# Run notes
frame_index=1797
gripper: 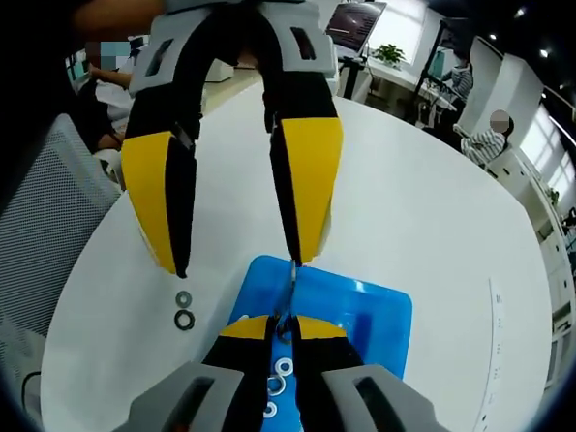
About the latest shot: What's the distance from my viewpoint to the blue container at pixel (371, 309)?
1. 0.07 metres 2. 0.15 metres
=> 2. 0.15 metres
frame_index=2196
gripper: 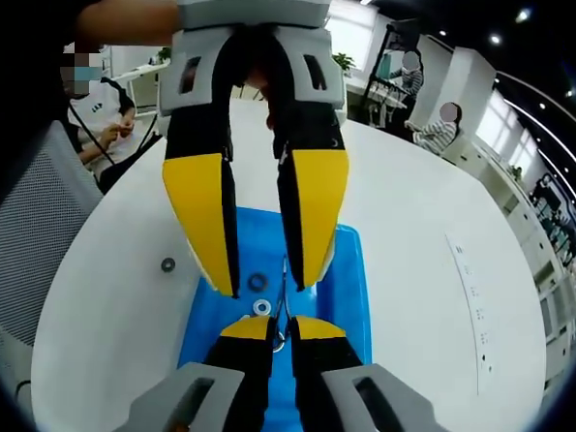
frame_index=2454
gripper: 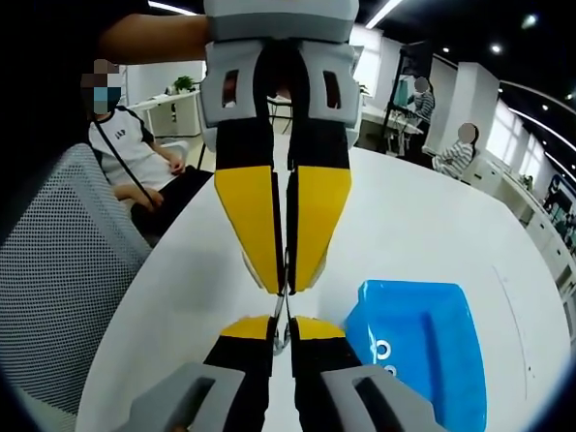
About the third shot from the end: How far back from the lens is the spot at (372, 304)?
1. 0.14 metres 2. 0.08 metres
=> 1. 0.14 metres
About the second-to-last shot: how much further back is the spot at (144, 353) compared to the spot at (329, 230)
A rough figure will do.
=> 0.04 metres
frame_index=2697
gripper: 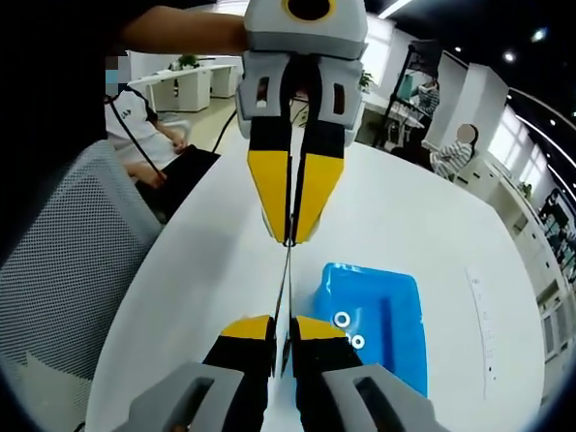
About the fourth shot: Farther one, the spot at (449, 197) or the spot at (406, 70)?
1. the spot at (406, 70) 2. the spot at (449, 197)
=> 1. the spot at (406, 70)
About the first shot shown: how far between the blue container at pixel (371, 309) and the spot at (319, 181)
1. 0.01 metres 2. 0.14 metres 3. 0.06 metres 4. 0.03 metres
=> 2. 0.14 metres
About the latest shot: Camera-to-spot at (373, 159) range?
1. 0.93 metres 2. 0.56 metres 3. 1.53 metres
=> 2. 0.56 metres
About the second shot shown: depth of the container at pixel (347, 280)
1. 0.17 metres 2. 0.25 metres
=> 1. 0.17 metres
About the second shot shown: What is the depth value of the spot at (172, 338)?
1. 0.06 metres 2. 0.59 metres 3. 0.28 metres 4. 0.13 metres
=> 4. 0.13 metres
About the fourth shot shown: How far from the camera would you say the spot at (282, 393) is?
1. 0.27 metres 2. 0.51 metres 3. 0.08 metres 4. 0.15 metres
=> 4. 0.15 metres
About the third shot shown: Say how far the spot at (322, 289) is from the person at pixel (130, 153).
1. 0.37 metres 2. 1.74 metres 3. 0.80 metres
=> 3. 0.80 metres
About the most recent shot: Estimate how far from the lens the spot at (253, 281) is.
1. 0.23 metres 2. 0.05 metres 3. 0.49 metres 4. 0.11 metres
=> 1. 0.23 metres
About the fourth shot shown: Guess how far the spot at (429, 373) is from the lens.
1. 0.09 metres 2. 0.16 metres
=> 2. 0.16 metres
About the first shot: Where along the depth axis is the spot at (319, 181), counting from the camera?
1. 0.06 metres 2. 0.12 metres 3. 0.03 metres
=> 1. 0.06 metres
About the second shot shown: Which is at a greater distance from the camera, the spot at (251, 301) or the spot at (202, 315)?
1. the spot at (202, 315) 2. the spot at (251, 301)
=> 2. the spot at (251, 301)
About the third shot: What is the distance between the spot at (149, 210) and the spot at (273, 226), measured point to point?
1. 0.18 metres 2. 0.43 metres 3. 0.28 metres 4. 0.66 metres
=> 4. 0.66 metres
